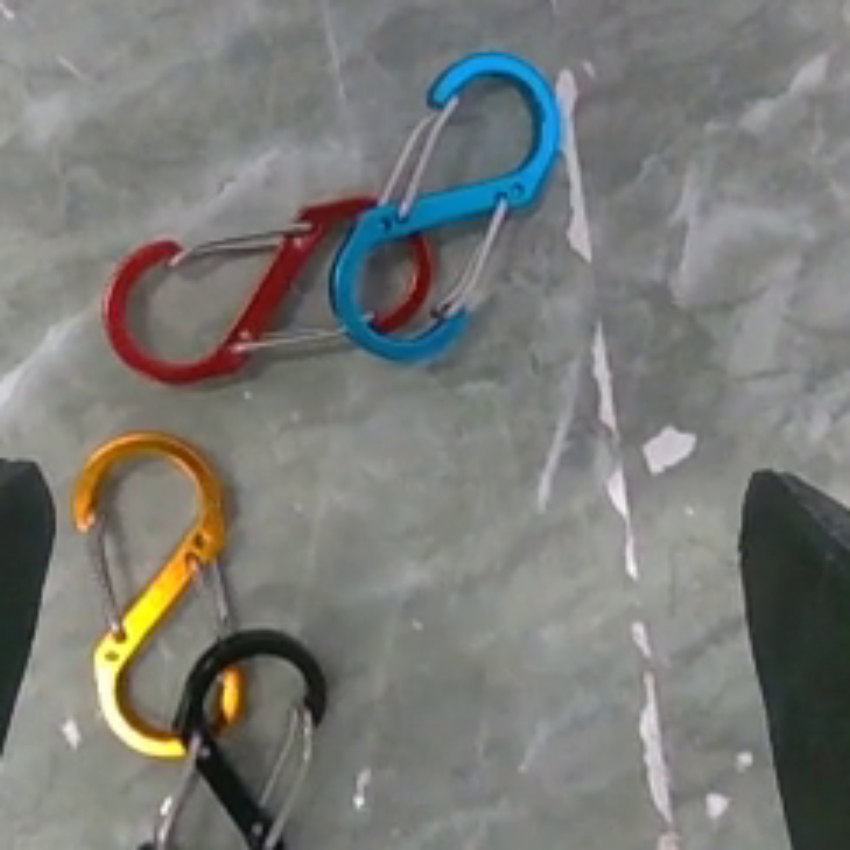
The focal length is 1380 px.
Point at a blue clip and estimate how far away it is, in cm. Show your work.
Location: (397, 218)
Edge pixels: (392, 175), (498, 236)
Size in the image = sqrt((498 - 392)^2 + (236 - 175)^2) = 122 px
Actual size: about 2.0 cm
Distance from the camera = focal length * actual size / size in the image = 1380 * 2.0 / 122 = 22.6 cm
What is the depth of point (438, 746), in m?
0.22
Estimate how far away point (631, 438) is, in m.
0.22
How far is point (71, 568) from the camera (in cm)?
21.5
